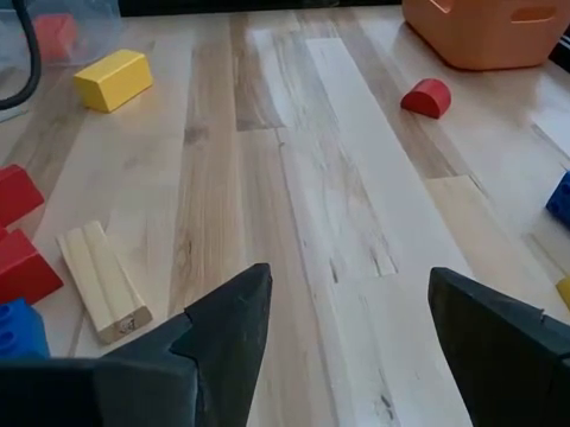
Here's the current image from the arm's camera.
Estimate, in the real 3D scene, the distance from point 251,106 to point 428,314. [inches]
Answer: 9.6
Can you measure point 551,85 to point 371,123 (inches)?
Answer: 8.2
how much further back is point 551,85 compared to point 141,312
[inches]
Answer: 6.6
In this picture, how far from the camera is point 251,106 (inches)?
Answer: 14.1
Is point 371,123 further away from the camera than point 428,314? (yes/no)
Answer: Yes
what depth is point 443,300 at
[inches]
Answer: 3.6
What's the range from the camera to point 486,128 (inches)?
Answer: 12.7
